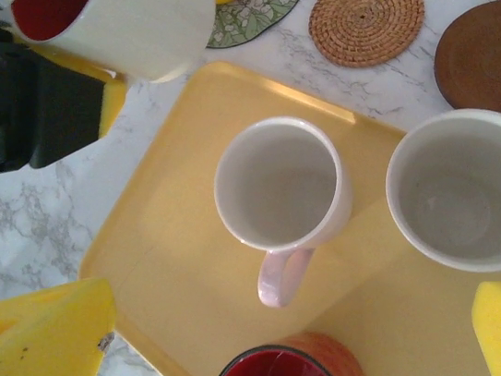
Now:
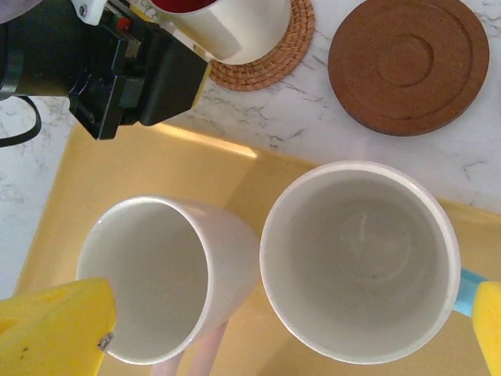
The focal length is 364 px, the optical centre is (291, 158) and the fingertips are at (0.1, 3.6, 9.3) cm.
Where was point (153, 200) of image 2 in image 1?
[293, 123]
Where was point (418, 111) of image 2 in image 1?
out of view
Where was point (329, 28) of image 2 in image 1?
[439, 24]
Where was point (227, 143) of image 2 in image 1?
[333, 107]
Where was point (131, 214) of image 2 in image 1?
[265, 134]
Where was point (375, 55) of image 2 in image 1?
[480, 53]
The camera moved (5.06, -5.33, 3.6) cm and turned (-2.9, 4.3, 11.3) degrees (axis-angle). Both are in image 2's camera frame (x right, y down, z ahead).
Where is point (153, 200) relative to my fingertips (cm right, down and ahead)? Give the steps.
Match in image 1: (293, 123)
Lens distortion: small
With the camera's turn undone = (293, 123) rotated by (2.9, -4.3, -11.3) degrees = (257, 107)
Shift in x = 257 - 153 = 104 px
Pixels from centre = 257 - 291 = -34 px
Depth = (focal length * move right - pixels from centre * move ahead) / shift = (364 * 5.06 - (-34) * 3.6) / 104 = (1841.84 - (-122.4)) / 104 = 1964.24 / 104 = 18.9 cm
Right of the camera = (x - centre x) * depth / focal length = (153 - 291) * 18.9 / 364 = -7.2 cm
Down from the camera = (y - centre y) * depth / focal length = (200 - 158) * 18.9 / 364 = 2.2 cm
From the fingertips = (right, down, depth) - fingertips = (-7.2, 2.2, 18.9) - (0.1, 3.6, 9.3) = (-7.3, -1.4, 9.6) cm
Between the fingers? no
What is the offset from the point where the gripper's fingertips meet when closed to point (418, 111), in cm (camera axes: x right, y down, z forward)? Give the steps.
Match in image 1: out of view, so can't triangulate
Estimated depth ≈ 24.8 cm
Right of the camera = (x - centre x) * depth / focal length = (418 - 291) * 24.8 / 364 = 8.7 cm
Down from the camera = (y - centre y) * depth / focal length = (111 - 158) * 24.8 / 364 = -3.2 cm
From the fingertips = (right, down, depth) - fingertips = (8.7, -3.2, 24.8) - (0.1, 3.6, 9.3) = (8.6, -6.8, 15.5) cm
Between the fingers? no
